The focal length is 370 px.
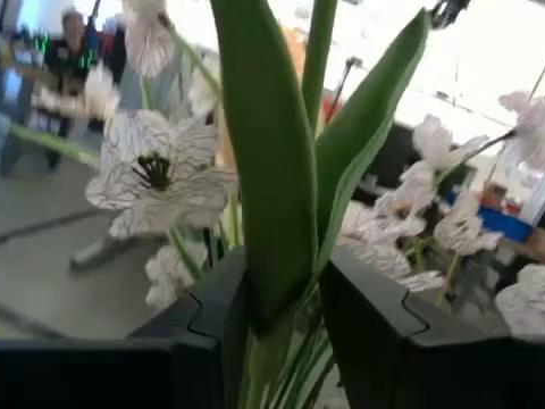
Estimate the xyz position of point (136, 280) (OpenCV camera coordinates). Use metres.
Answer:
(-0.804, 0.446, 2.155)

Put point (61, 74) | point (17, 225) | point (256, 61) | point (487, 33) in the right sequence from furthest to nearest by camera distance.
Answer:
point (487, 33)
point (61, 74)
point (17, 225)
point (256, 61)

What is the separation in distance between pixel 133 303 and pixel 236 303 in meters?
2.051

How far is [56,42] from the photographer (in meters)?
2.988

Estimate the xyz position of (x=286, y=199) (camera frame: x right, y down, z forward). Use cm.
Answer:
(0.3, -0.1, 8.6)

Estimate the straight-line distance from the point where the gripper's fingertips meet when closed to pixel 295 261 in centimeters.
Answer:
1.9

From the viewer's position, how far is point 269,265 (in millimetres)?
92

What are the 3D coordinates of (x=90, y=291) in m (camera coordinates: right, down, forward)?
(-0.947, 0.451, 1.877)

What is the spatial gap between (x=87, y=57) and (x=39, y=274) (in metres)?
2.191

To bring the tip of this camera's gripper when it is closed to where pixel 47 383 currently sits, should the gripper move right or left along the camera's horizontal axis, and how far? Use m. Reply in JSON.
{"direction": "left", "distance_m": 0.027}

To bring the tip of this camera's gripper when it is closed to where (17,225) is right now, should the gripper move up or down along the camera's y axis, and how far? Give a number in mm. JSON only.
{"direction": "down", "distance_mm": 110}

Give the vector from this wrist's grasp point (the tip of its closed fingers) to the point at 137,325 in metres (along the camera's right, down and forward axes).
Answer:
(-0.669, 0.577, 1.681)

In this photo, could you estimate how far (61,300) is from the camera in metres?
1.727

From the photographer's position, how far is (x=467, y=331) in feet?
0.202

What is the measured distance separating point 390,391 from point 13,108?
11.155ft

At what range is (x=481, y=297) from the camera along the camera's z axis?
3.785 metres

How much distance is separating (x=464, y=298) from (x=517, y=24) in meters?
2.650

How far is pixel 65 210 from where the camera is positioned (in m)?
2.600

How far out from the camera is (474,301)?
379.2cm

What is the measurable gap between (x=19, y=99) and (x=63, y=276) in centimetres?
163.6

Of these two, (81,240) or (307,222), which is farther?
(81,240)

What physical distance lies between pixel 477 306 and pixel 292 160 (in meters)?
4.364

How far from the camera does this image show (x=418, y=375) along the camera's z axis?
2.21 inches

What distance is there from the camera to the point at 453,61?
354.1 centimetres

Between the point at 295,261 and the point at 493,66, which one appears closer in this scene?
the point at 295,261

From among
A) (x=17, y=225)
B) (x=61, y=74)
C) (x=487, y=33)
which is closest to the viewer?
(x=17, y=225)
